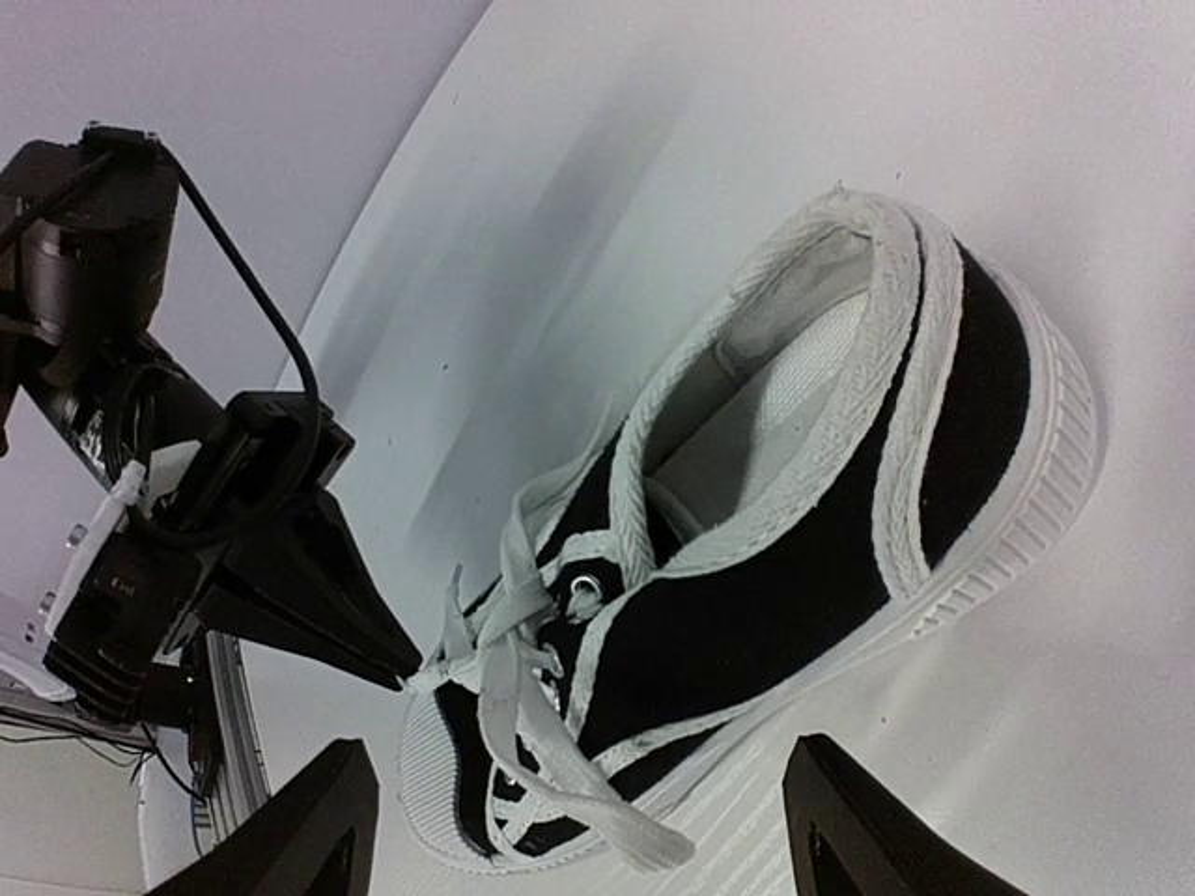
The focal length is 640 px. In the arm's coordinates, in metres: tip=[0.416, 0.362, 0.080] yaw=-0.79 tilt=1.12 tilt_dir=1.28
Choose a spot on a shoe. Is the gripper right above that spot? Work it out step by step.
Shoe: at (861, 447)
Going straight down, the gripper lands at: (807, 747)
Offset right in the image ~ 0.051 m
Offset up in the image ~ 0.043 m
Image right, in the arm's axes = (cos(yaw), sin(yaw)) = (cos(-0.79), sin(-0.79)) = (0.704, -0.710)
Image up, in the arm's axes = (-sin(yaw), cos(yaw)) = (0.710, 0.704)
Move = offset right * image right + offset up * image up = 0.051 * (0.704, -0.710) + 0.043 * (0.710, 0.704) = (0.066, -0.006) m
Goal = tip + move = (0.416, 0.362) + (0.066, -0.006) = (0.482, 0.356) m
Length of the move = sqrt(0.066**2 + (-0.006)**2) = 0.066 m
Lined up (within 0.02 m)? 0.066 >= 0.02, so no
